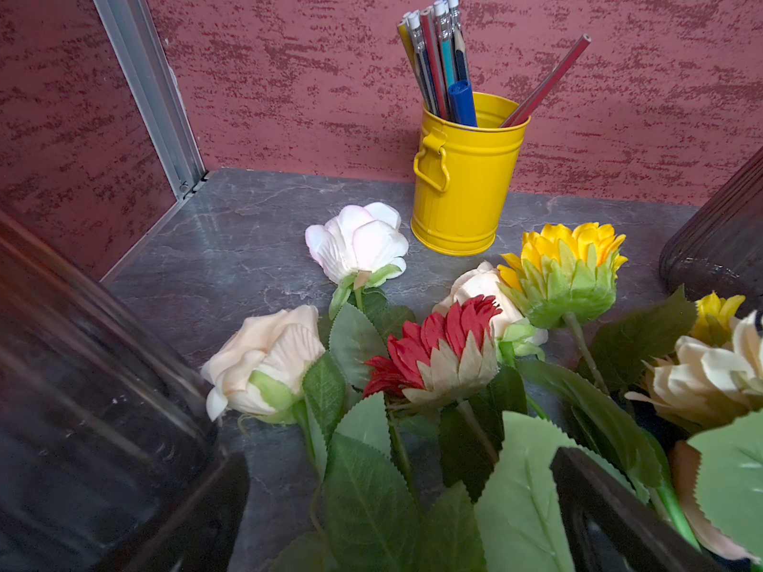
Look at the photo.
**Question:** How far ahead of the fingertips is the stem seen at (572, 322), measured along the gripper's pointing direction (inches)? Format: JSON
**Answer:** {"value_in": 4.5}

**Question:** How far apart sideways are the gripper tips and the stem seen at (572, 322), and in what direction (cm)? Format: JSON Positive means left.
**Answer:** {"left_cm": -11.2}

